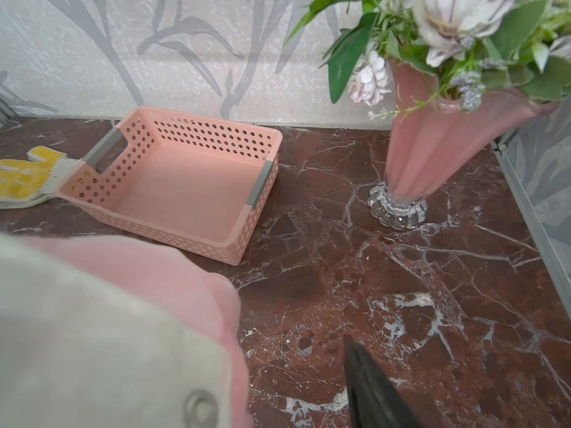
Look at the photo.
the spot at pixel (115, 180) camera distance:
43.5cm
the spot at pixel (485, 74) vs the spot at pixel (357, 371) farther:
the spot at pixel (485, 74)
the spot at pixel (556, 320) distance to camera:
30.4cm
